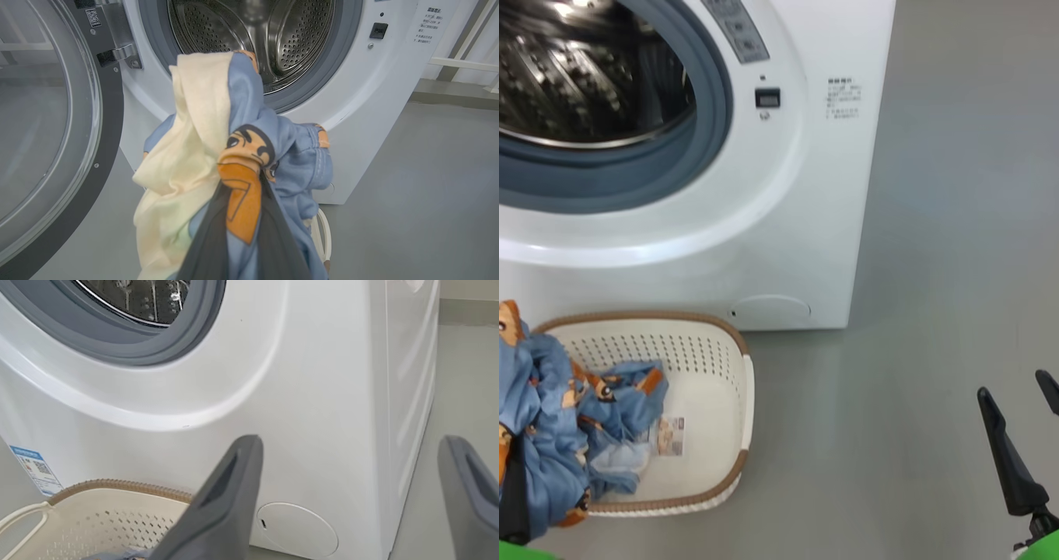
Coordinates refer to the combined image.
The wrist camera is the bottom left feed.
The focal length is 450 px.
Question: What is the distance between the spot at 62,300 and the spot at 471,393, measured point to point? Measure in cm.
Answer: About 69.6 cm apart.

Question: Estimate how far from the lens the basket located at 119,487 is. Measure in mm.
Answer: 609 mm, roughly.

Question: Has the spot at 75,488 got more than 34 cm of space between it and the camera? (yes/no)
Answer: Yes.

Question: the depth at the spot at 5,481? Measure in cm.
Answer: I'd estimate 88.9 cm.

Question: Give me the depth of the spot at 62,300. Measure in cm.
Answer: 55.0 cm or so.

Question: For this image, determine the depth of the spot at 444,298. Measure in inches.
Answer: Roughly 39.5 in from the viewpoint.

